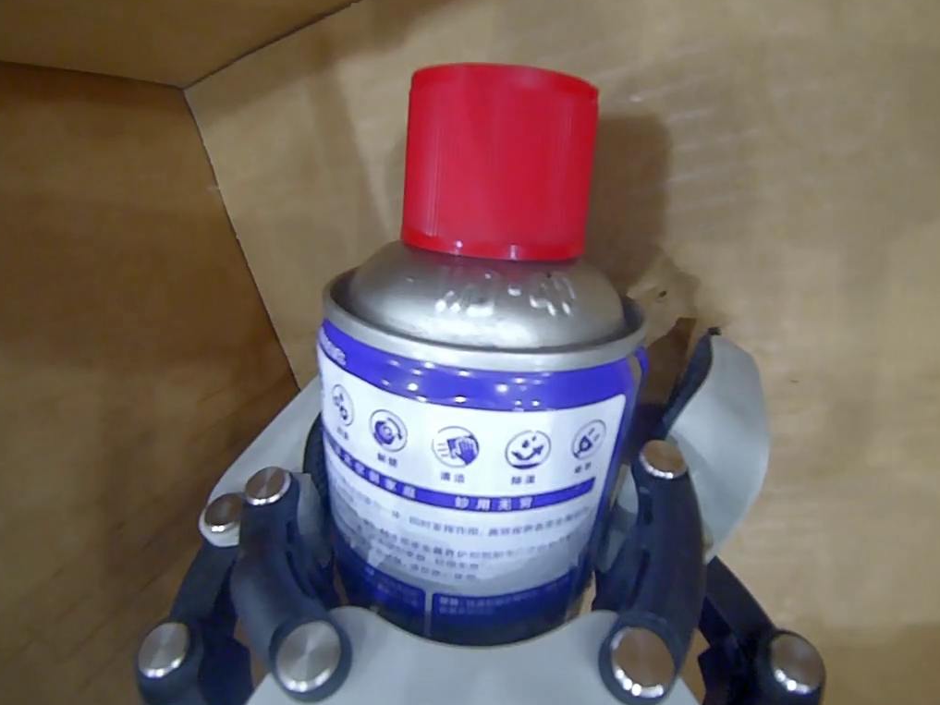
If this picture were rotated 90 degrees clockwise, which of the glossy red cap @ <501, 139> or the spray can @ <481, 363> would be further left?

the spray can

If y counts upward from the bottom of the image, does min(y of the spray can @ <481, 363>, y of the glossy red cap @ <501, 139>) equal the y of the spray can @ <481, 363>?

yes

